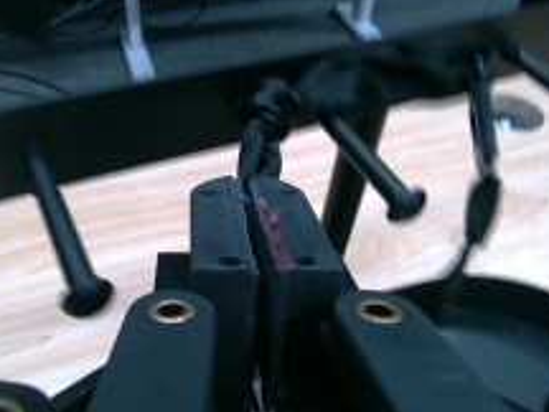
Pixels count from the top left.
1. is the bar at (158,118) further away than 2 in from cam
Yep.
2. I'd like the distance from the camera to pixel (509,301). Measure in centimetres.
31.1 cm.
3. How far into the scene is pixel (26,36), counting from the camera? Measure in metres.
Close to 1.499 m.
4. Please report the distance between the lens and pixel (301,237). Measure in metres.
Around 0.087 m.
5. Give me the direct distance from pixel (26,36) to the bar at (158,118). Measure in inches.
63.6 in or so.
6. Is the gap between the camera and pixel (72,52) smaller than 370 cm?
Yep.
